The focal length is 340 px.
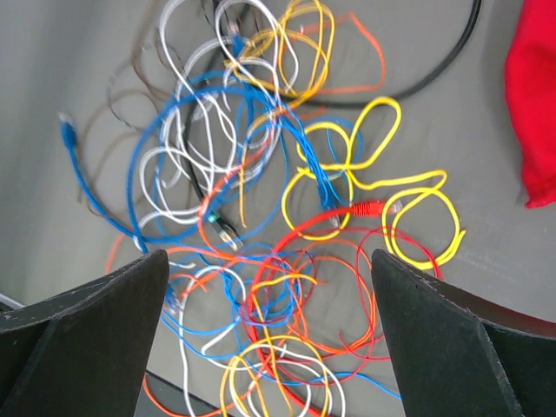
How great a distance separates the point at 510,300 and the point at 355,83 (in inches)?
9.40

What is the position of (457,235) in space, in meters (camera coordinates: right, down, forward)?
(0.159, 0.022, 0.300)

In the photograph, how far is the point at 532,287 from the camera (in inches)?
11.15

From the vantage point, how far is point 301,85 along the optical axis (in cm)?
34.4

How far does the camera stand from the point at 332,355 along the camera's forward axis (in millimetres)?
323

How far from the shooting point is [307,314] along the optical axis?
333 mm

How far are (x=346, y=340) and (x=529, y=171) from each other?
8.41 inches

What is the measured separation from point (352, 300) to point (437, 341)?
0.785 ft

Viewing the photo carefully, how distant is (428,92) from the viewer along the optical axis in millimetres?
313

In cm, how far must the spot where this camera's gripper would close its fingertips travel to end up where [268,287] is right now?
19.9

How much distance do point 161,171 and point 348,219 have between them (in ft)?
0.704

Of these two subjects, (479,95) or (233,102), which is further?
(233,102)

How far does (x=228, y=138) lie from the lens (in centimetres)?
36.2

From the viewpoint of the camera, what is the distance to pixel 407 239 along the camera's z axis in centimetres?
31.0

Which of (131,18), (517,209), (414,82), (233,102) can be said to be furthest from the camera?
(131,18)

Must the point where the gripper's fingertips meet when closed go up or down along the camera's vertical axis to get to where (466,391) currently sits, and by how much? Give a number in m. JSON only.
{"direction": "down", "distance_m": 0.021}

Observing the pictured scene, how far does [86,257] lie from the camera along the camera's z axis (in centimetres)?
40.7

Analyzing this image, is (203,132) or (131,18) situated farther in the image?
(131,18)

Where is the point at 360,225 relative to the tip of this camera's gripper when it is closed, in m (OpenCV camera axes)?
(0.082, -0.007, 0.174)

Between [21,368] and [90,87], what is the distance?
0.439 m

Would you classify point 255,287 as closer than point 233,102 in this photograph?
Yes

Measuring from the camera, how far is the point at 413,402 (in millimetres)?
105

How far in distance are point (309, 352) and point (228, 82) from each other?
0.935 ft

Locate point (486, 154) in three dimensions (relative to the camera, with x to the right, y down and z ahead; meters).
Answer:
(0.184, -0.050, 0.298)

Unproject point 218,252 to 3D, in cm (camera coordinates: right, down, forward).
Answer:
(-6.2, 4.3, 35.6)

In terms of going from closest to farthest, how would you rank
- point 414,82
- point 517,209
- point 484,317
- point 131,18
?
point 484,317
point 517,209
point 414,82
point 131,18

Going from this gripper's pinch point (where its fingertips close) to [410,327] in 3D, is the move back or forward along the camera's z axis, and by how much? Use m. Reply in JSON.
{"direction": "back", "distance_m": 0.042}
